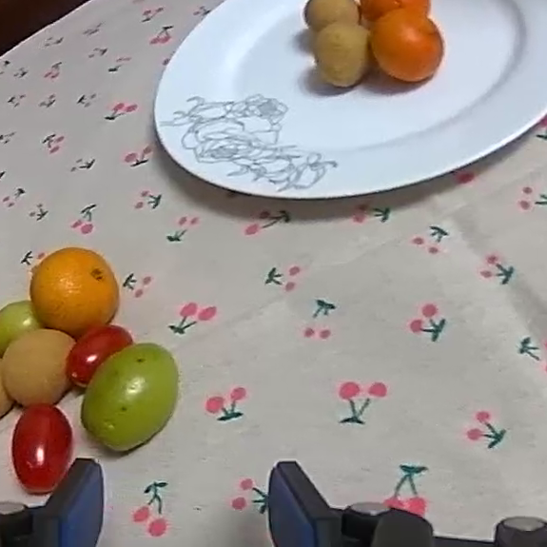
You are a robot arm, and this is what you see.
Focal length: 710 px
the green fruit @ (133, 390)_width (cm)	3.6
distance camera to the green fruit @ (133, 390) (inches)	8.7
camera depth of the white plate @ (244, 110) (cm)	31.1
